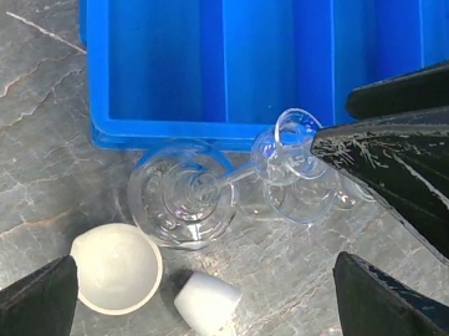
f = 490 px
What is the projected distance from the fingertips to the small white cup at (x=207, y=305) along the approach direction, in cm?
It's 8.7 cm.
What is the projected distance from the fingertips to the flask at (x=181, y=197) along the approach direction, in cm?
It's 13.3 cm.
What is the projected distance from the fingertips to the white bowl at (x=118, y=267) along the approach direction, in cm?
It's 10.8 cm.
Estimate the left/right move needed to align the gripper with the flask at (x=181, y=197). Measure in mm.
I'd say 18 mm to the left.
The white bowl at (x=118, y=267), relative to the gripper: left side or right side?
Left, that's it.
